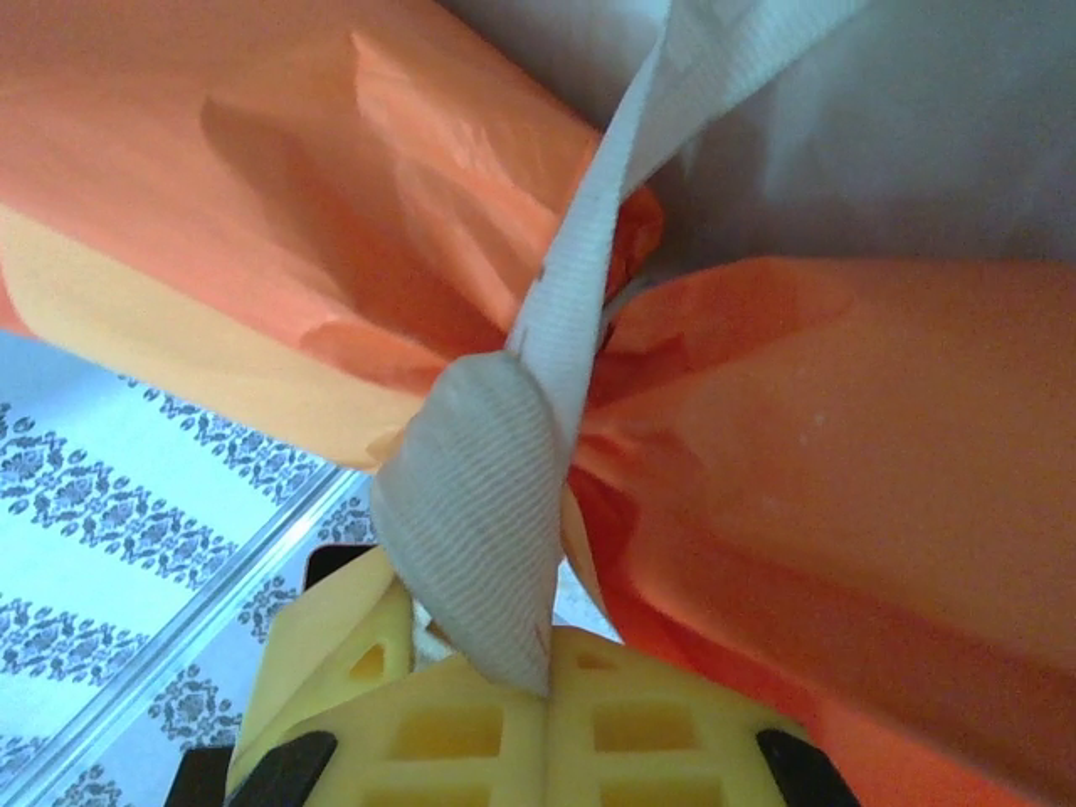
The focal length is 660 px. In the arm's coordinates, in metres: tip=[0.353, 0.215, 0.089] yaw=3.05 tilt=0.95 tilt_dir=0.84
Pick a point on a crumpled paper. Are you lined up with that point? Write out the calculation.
Crumpled paper: pixel (807, 471)
Spot straight below the gripper: (687, 473)
Error right in the image ≈ 0.013 m
Error up in the image ≈ 0.013 m
Image right, in the arm's axes = (cos(yaw), sin(yaw)) = (cos(3.05), sin(3.05)) = (-0.996, 0.091)
Image up, in the arm's axes = (-sin(yaw), cos(yaw)) = (-0.091, -0.996)
Move = error right × image right + error up × image up = 0.013 × (-0.996, 0.091) + 0.013 × (-0.091, -0.996) = (-0.014, -0.012) m
Goal = tip + move = (0.353, 0.215) + (-0.014, -0.012) = (0.339, 0.203) m
Distance to move = √((-0.014)² + (-0.012)²) = 0.018 m
Lined up (within 0.02 m)? 0.018 < 0.02, so yes
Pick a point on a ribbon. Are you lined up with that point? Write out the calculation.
Ribbon: pixel (488, 505)
Spot straight below the gripper: (687, 473)
Error right in the image ≈ -0.014 m
Error up in the image ≈ 0.030 m (measured in the arm's xy plane; from this camera angle, the point appears below the landing spot)
Image right, in the arm's axes = (cos(yaw), sin(yaw)) = (cos(3.05), sin(3.05)) = (-0.996, 0.091)
Image up, in the arm's axes = (-sin(yaw), cos(yaw)) = (-0.091, -0.996)
Move = error right × image right + error up × image up = -0.014 × (-0.996, 0.091) + 0.030 × (-0.091, -0.996) = (0.011, -0.031) m
Goal = tip + move = (0.353, 0.215) + (0.011, -0.031) = (0.364, 0.184) m
Distance to move = √(0.011² + (-0.031)²) = 0.033 m
Lined up (within 0.02 m)? 0.033 ≥ 0.02, so no
